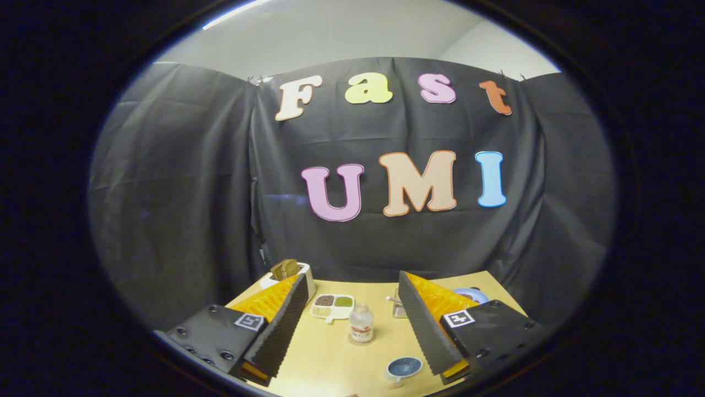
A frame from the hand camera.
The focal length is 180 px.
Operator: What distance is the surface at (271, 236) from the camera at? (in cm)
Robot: 87.8 centimeters
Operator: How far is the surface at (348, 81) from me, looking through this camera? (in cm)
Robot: 70.9 centimeters
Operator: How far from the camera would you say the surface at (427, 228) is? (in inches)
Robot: 30.2 inches
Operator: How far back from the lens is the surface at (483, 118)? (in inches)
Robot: 25.4 inches
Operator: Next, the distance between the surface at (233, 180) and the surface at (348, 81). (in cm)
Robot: 81.9 centimeters
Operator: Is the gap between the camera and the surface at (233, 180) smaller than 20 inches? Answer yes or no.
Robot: no
